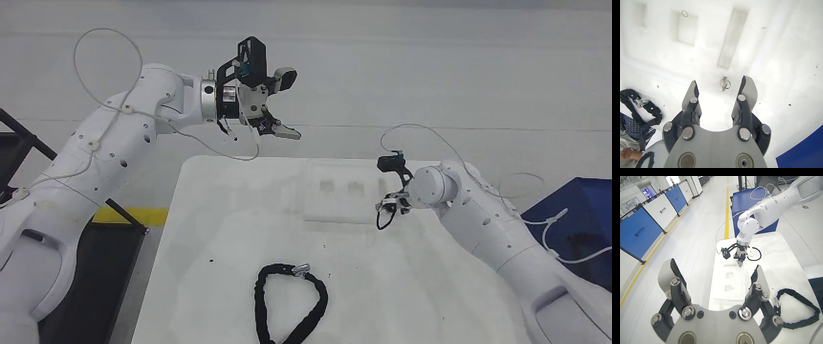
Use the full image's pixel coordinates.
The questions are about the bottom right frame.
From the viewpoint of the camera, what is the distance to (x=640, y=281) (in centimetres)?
174.8

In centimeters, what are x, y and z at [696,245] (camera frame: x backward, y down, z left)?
(-192.4, -40.7, 53.7)

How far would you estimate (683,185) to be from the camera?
4040mm

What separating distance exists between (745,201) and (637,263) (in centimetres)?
300.7

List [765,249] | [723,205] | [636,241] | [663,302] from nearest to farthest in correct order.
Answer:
[765,249], [663,302], [636,241], [723,205]

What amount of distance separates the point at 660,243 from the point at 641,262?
83.4cm

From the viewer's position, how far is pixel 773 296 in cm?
40.7

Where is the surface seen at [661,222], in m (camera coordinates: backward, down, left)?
(-2.846, -1.528, 2.200)

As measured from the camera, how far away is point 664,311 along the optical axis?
0.231 feet

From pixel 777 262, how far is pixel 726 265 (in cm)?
35.2

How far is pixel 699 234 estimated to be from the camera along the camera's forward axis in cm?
218.2

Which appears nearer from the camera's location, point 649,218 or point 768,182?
point 768,182

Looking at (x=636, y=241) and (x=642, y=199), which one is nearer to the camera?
(x=636, y=241)

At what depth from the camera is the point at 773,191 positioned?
2.543 metres

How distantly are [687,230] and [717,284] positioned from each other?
2.571 meters

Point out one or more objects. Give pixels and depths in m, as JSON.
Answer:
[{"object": "foam tray", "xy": [718, 287], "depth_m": 0.502}]

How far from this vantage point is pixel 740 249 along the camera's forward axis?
435 mm

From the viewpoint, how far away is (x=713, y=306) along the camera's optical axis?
0.460 m
